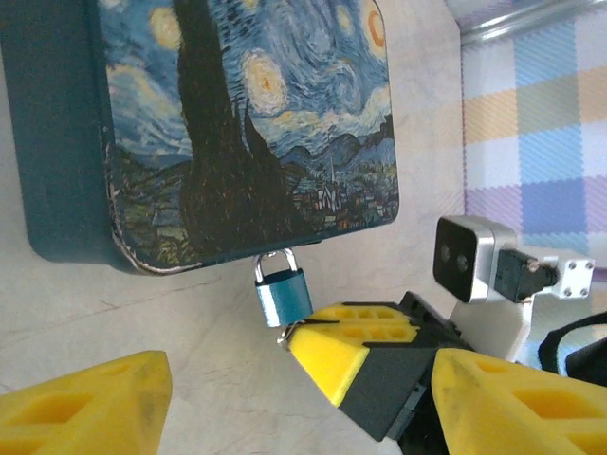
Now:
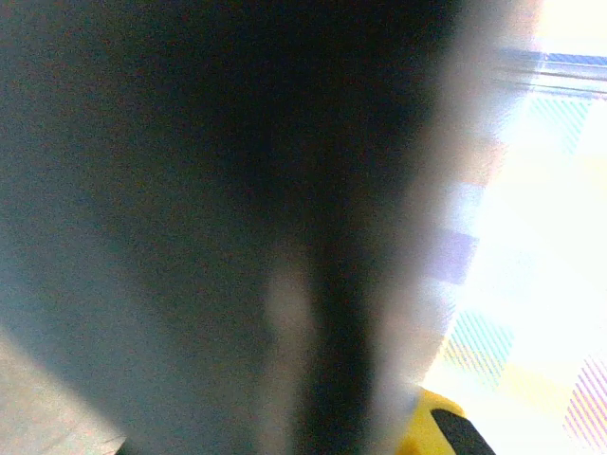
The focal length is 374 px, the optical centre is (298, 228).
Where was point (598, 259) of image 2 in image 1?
out of view
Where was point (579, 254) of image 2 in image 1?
out of view
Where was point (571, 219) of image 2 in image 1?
[599, 133]
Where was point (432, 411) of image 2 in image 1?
on the gripper
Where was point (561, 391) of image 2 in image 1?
out of view
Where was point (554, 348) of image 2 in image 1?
out of view
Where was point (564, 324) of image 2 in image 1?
out of view
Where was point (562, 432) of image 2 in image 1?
out of view
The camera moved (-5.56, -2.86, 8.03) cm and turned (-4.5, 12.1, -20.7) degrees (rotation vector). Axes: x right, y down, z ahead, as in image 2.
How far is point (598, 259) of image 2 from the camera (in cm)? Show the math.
Match in image 1: out of view, so can't triangulate
Depth ≈ 55.7 cm
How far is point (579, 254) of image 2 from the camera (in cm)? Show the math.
Match in image 1: out of view, so can't triangulate
Depth ≈ 56.8 cm
